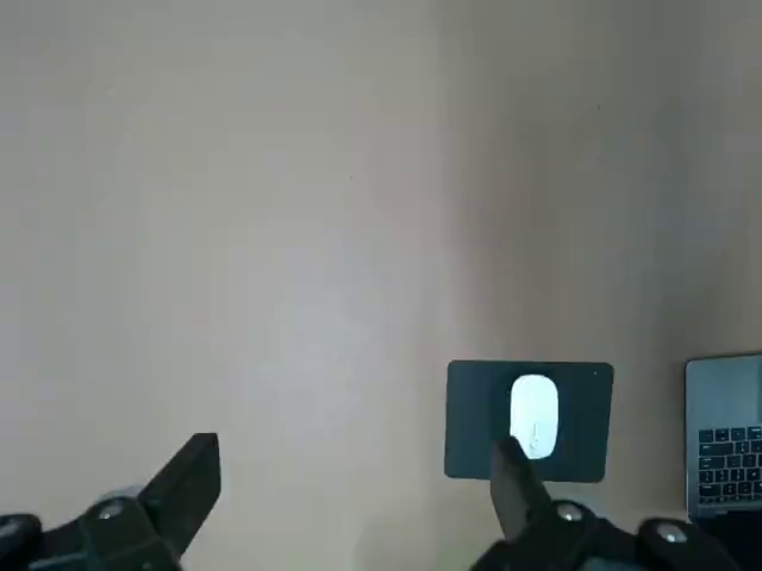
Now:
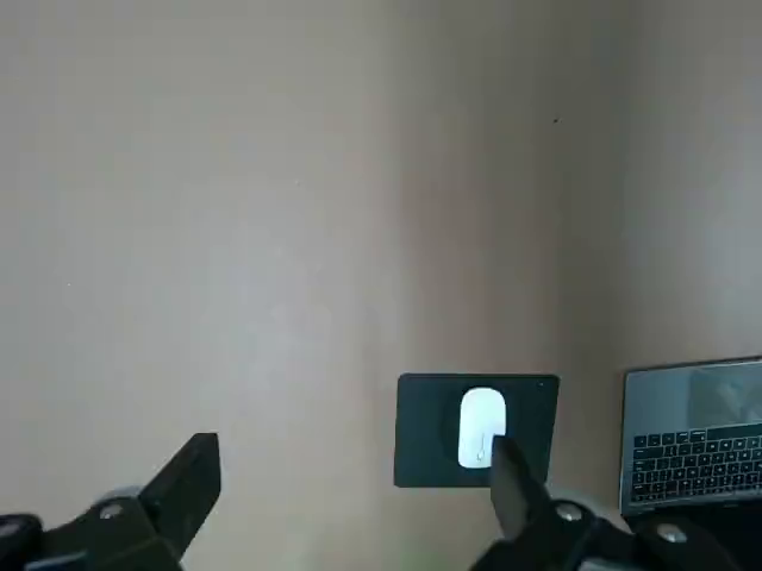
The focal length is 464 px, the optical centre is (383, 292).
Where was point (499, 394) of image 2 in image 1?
[551, 382]
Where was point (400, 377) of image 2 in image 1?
[449, 364]
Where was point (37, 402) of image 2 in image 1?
[114, 385]
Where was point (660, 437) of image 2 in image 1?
[728, 432]
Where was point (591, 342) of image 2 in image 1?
[646, 328]
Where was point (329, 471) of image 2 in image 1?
[380, 459]
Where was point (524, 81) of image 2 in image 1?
[566, 70]
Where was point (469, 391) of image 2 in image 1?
[520, 379]
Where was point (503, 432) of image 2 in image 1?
[555, 421]
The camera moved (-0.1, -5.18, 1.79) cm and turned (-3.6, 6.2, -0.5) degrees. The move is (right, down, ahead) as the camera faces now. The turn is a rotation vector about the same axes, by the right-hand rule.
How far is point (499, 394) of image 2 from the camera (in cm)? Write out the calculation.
In image 1: (551, 382)
Lens distortion: small
Without the rotation = (551, 382) rotated by (3.6, -6.2, 0.5) degrees = (494, 351)
Disparity in y = 351 − 394 = -43 px
Pixels from centre = 351 − 292 = 59 px
Depth = (focal length × move down − pixels from centre × move ahead) / disparity = (464 × (-5.18) − 59 × 1.79) / (-43) = (-2403.52 − 105.61) / (-43) = -2509.13 / (-43) = 58.4 cm
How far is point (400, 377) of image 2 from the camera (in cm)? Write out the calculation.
In image 1: (449, 364)
Lens distortion: small
Without the rotation = (449, 364) rotated by (3.6, -6.2, 0.5) degrees = (398, 334)
Disparity in y = 334 − 377 = -43 px
Pixels from centre = 334 − 292 = 42 px
Depth = (focal length × move down − pixels from centre × move ahead) / disparity = (464 × (-5.18) − 42 × 1.79) / (-43) = (-2403.52 − 75.18) / (-43) = -2478.7 / (-43) = 57.6 cm
